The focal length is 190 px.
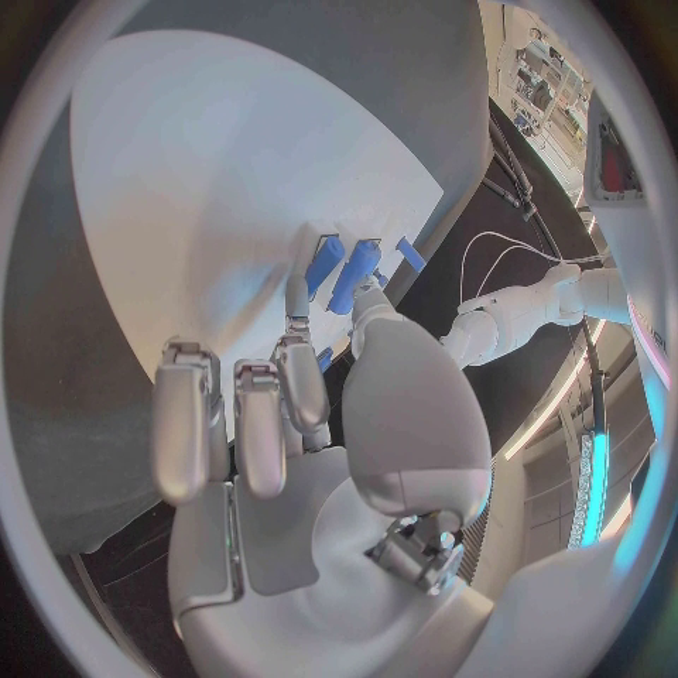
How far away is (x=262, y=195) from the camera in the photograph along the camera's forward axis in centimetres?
7.6

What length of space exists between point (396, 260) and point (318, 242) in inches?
8.75

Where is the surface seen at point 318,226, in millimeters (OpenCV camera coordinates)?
(-9, -56, 112)

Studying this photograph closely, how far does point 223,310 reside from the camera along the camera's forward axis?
108 mm

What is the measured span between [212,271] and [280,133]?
6.2 centimetres

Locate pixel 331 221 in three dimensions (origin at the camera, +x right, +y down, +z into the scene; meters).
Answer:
(-0.001, -0.066, 0.124)

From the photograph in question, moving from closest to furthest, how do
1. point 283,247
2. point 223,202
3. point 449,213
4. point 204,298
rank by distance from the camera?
point 223,202 < point 204,298 < point 283,247 < point 449,213

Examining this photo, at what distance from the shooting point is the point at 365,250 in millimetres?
137

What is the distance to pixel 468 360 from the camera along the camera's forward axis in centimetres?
30.2

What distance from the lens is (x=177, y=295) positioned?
75 mm

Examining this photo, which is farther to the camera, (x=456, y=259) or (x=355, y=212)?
(x=456, y=259)

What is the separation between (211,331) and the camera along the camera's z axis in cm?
11.0

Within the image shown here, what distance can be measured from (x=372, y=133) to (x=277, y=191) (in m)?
0.07

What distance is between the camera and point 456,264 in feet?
1.90

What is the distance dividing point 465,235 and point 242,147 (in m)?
0.73

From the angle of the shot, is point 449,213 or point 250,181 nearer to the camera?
point 250,181

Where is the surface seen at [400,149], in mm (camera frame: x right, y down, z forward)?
(53, -118, 115)

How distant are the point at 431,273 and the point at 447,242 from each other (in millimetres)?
110

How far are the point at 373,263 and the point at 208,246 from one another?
11.6 cm

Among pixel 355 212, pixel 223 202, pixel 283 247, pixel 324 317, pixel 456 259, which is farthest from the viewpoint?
pixel 456 259

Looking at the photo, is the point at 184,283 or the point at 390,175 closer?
the point at 184,283

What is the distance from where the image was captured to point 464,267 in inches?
22.38

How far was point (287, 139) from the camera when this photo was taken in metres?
0.06
